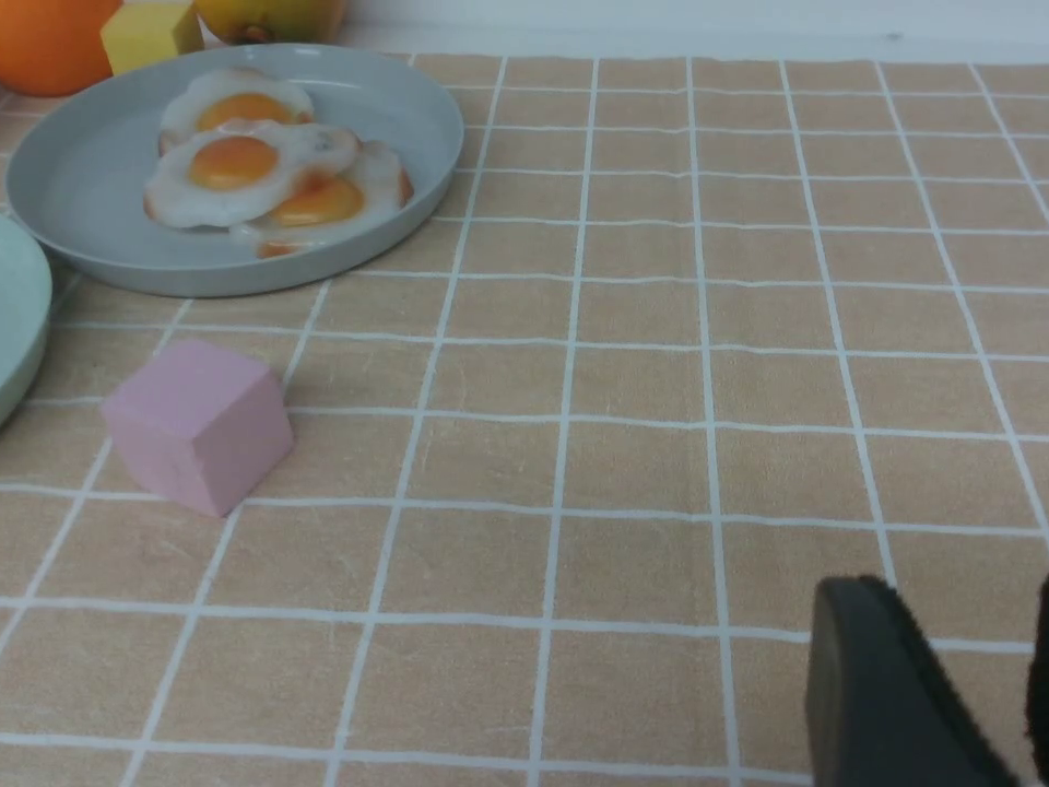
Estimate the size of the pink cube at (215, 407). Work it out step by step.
True span ≈ 5.2 cm
Endpoints: (139, 484), (260, 363)
Span in the image = √((260 - 139)² + (484 - 363)²) = 171 px
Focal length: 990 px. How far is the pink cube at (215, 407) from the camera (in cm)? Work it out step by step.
Distance = focal length · true span / span in the image = 990 · 5.2 / 171 = 30.1 cm
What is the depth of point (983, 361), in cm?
34.5
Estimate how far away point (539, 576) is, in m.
0.28
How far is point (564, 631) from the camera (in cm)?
26.6
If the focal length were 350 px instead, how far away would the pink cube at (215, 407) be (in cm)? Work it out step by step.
Distance = focal length · true span / span in the image = 350 · 5.2 / 171 = 10.6 cm
